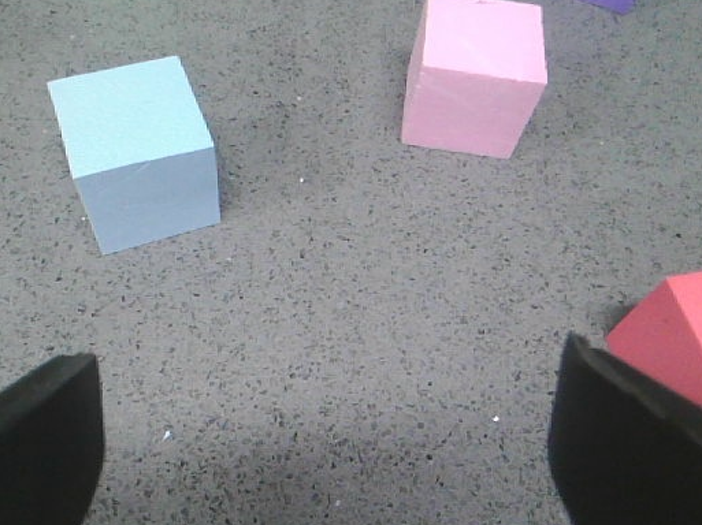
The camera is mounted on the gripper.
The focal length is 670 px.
- Tell me how far it is between the surface at [658, 148] and the surface at [363, 521]. Use cm. No need to be exact.
- 27 cm
- distance camera the surface at [680, 484]
Use cm. No need to be exact.
- 8 cm
- What distance separates the surface at [680, 484] from the surface at [197, 75] in cm? No need to be exact.
- 36 cm
- Compute the depth of the surface at [197, 75] in camera coordinates. Use cm. No need to be exact.
- 39 cm
- Calculate the distance from the surface at [231, 239] to the surface at [304, 304]. Use cm. No need to be exact.
- 5 cm
